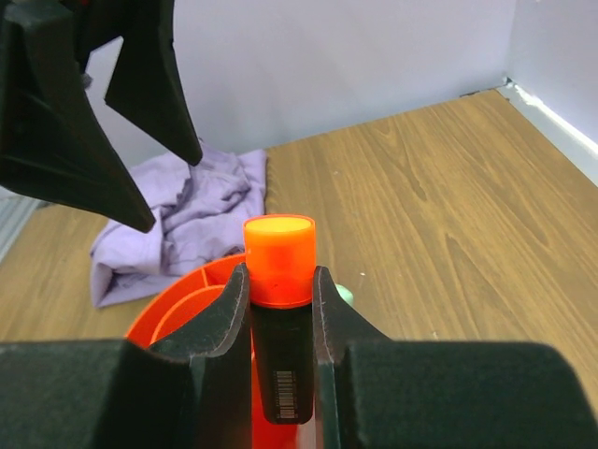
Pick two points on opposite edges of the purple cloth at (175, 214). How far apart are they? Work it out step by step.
Real size ≈ 21.6 cm
Edges: (92, 256), (264, 171)
Size in the image = √((264 − 92)² + (256 − 171)²) = 192 px
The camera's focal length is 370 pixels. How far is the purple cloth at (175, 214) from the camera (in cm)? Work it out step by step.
Depth = focal length × real size ÷ size in the image = 370 × 21.6 ÷ 192 = 41.6 cm
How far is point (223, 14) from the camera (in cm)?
44.8
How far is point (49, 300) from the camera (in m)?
0.418
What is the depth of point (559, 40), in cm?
41.1
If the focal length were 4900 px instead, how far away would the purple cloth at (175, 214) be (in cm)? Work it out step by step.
Depth = focal length × real size ÷ size in the image = 4900 × 21.6 ÷ 192 = 551.2 cm
